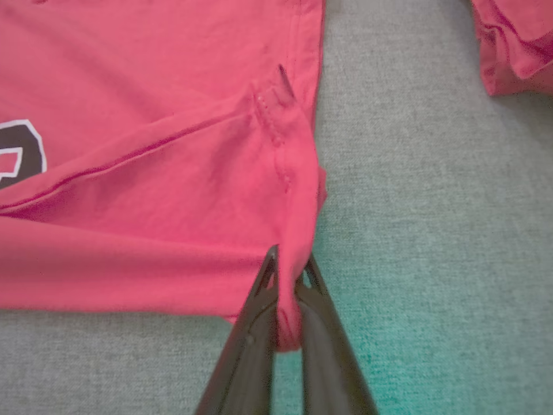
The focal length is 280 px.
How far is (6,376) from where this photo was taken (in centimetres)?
11.1

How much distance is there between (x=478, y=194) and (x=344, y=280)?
7.2 centimetres

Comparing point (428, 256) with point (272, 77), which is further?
point (272, 77)

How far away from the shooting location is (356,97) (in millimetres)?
145

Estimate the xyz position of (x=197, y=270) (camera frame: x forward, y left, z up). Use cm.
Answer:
(11.4, 3.2, -2.5)

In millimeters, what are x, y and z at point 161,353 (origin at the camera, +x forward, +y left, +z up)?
(109, 45, -58)

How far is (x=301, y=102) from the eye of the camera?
140mm

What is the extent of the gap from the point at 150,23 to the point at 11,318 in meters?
0.17

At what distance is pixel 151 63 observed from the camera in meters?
0.16

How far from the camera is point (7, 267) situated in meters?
0.12

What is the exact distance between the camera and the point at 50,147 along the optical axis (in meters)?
0.14

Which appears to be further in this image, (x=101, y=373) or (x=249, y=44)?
(x=249, y=44)

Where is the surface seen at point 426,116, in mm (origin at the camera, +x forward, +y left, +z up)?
(138, -73, 44)

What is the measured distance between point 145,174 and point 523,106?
0.607 ft

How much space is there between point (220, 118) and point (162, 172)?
0.04 metres

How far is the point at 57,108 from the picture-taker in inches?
6.11

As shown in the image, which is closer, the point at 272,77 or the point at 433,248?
the point at 433,248

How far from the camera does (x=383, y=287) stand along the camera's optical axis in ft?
0.36

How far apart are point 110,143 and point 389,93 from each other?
5.34 inches

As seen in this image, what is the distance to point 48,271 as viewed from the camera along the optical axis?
11.6 centimetres

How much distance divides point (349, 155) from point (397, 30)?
89mm
